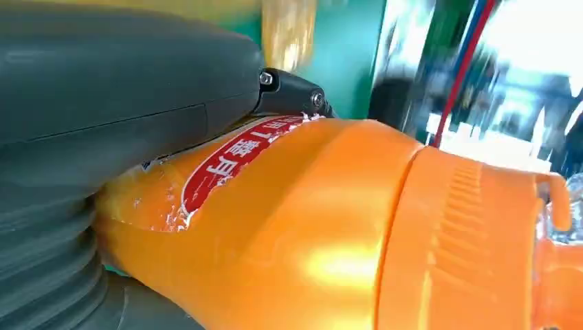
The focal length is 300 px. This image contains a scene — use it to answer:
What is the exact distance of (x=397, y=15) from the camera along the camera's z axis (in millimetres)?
769

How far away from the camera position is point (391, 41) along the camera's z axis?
0.809 meters
